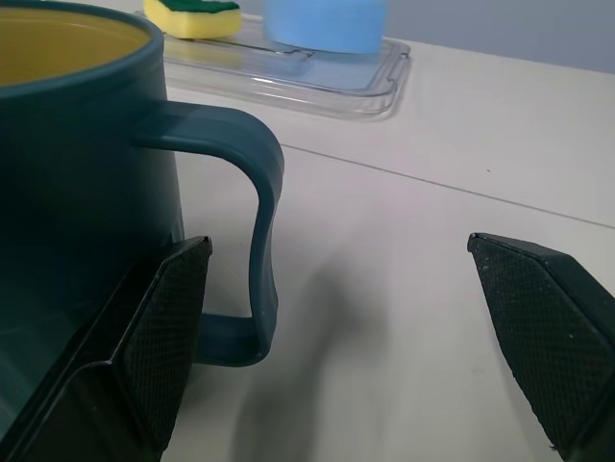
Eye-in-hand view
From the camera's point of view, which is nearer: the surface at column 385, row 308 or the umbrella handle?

Not in view.

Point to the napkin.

Not visible.

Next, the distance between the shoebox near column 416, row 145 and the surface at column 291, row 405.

No shoebox in view.

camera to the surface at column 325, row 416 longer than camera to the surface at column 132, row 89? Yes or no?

Yes.

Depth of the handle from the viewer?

About 90 mm.

